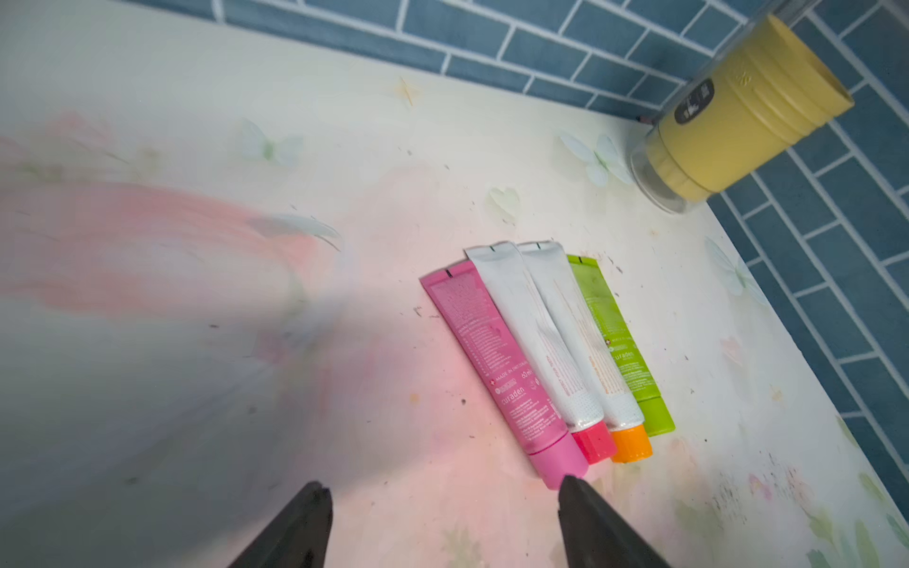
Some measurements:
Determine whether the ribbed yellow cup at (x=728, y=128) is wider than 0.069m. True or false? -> true
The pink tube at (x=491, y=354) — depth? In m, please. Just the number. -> 0.205
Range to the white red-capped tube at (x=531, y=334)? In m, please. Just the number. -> 0.217
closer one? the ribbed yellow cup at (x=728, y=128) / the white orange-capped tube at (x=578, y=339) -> white orange-capped tube
